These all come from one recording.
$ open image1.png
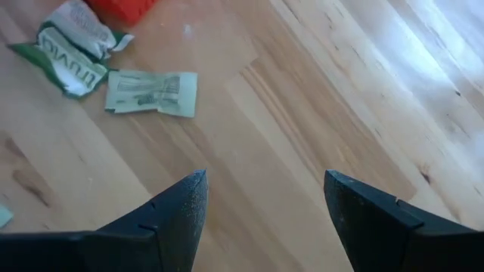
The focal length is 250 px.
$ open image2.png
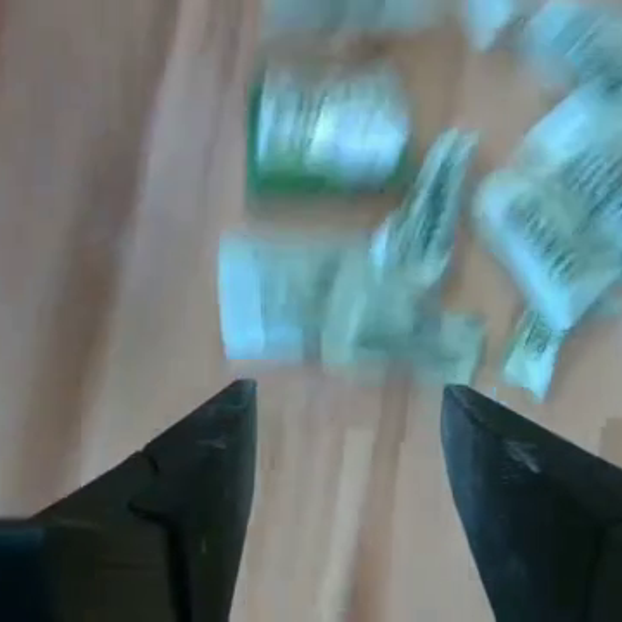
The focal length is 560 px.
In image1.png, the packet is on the left.
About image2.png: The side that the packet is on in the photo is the right.
